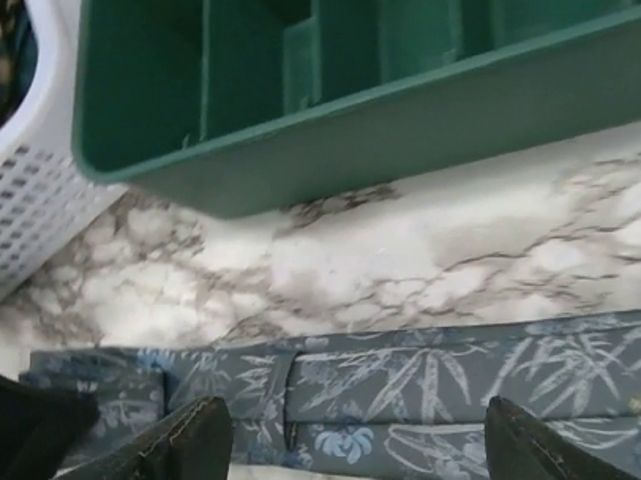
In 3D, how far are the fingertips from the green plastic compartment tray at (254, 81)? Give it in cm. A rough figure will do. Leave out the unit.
23

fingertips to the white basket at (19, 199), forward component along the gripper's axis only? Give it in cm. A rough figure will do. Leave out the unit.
18

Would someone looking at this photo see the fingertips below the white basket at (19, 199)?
yes

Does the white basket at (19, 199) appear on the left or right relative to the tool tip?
left

